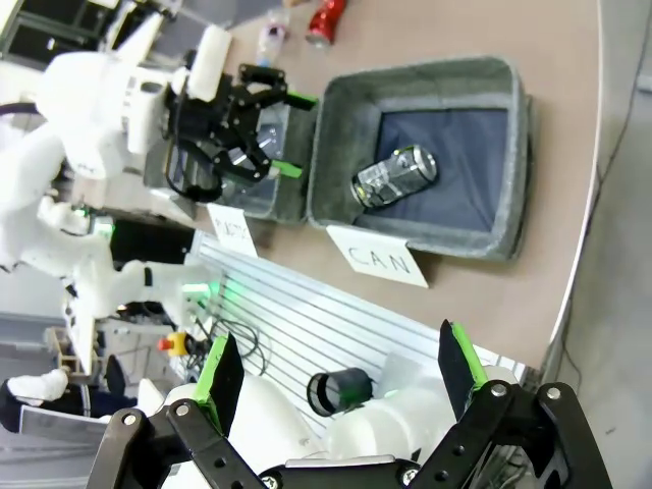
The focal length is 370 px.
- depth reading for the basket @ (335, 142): 543mm
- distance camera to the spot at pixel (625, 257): 922mm
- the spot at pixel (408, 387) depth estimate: 631mm
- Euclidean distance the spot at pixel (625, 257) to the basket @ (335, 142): 1034mm
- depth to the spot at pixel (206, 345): 1042mm
